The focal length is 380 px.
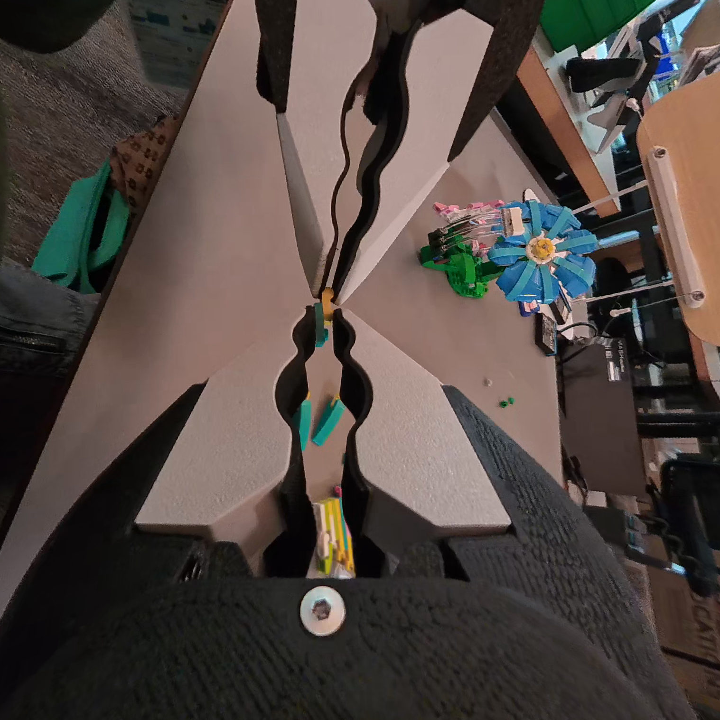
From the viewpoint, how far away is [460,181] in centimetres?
48.0

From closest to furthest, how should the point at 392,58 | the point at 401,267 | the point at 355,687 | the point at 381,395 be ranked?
the point at 355,687
the point at 381,395
the point at 392,58
the point at 401,267

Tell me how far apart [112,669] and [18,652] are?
0.61 inches

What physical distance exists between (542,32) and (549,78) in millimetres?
89

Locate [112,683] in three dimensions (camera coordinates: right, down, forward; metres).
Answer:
(-0.029, 0.037, 0.043)

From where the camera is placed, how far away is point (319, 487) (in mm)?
254

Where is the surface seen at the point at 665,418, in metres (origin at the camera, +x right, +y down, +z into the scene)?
(1.095, 0.208, 1.517)

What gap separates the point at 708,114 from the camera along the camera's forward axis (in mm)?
511

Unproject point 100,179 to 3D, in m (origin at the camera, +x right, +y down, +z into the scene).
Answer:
(-0.406, -0.282, 0.546)

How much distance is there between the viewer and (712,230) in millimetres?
527

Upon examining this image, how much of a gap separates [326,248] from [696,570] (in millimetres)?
2588

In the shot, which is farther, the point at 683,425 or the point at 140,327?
the point at 683,425

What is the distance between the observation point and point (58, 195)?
71.6cm

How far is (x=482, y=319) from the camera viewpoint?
1.521 feet

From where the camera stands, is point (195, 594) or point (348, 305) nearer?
point (195, 594)

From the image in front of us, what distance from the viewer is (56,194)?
71.4 cm

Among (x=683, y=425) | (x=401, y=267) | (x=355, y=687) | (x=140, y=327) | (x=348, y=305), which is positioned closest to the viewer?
(x=355, y=687)

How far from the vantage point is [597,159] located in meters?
0.708

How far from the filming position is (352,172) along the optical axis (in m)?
0.336

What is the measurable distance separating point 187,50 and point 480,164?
0.602m

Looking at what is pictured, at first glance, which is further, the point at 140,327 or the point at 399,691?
the point at 140,327

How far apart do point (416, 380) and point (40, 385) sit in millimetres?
304
